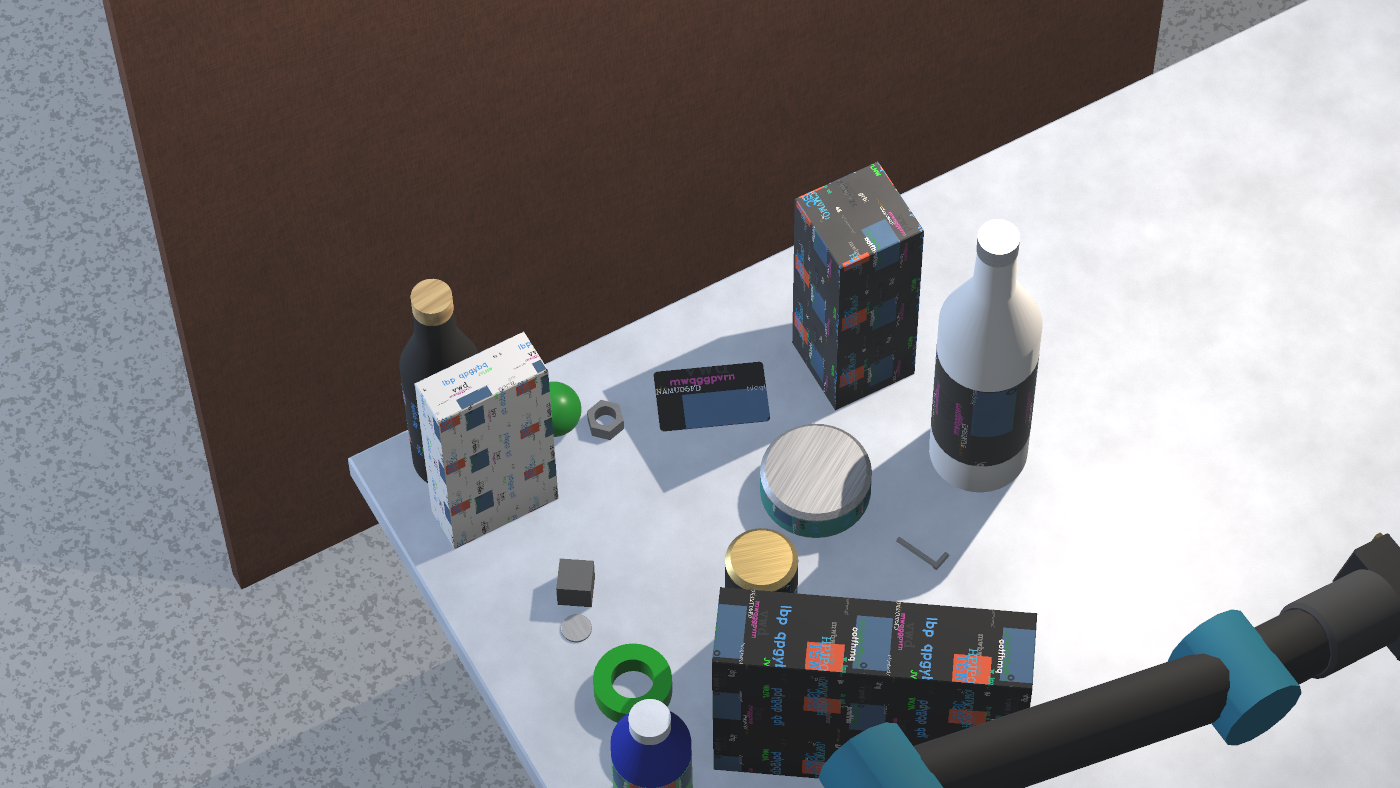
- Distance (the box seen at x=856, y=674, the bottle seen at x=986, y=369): 0.26 m.
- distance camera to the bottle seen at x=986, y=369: 3.00 m.
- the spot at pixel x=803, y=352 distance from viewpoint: 3.20 m.
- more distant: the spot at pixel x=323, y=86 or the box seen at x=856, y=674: The spot at pixel x=323, y=86.
